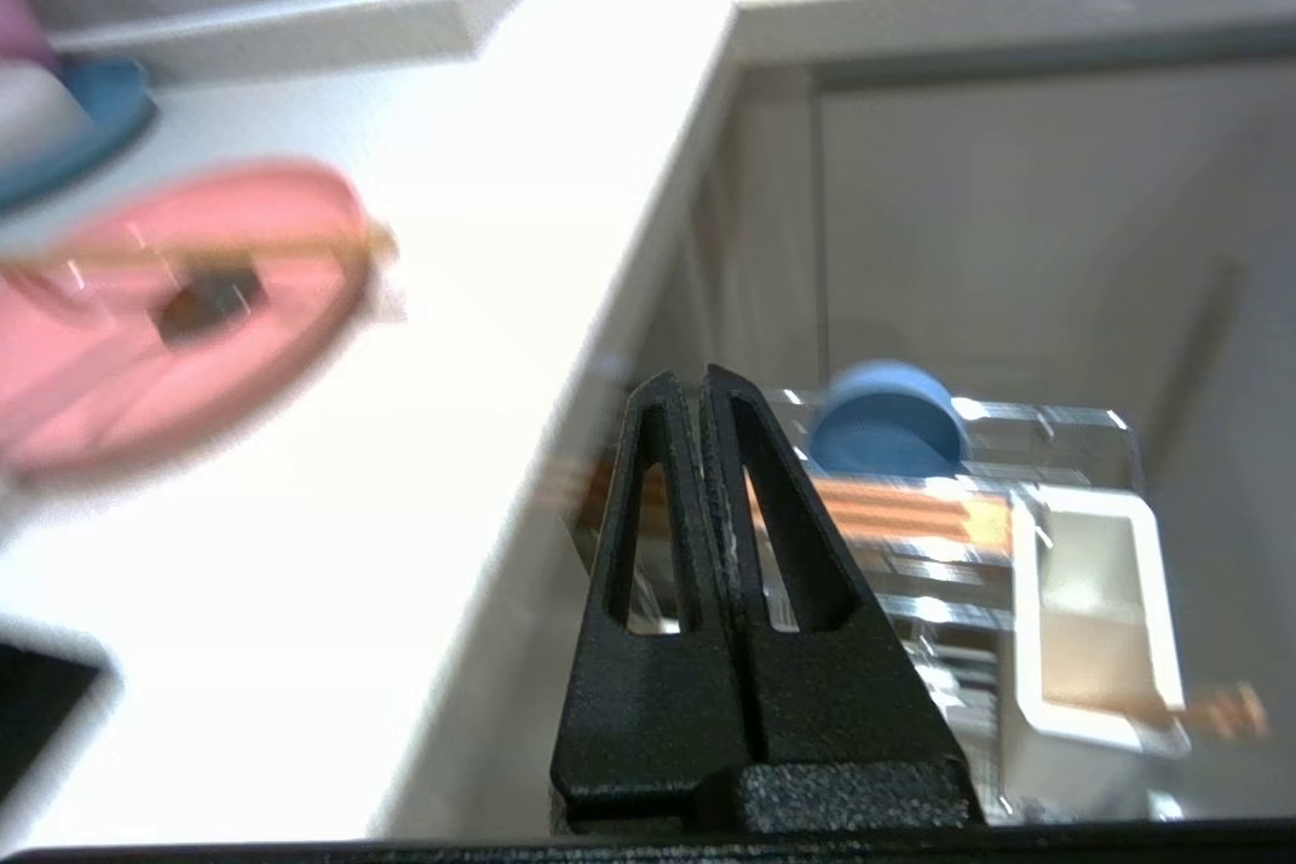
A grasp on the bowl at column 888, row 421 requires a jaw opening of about 101 millimetres.
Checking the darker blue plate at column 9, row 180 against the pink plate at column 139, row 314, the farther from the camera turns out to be the darker blue plate.
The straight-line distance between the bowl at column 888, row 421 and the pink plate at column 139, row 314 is 454 millimetres.
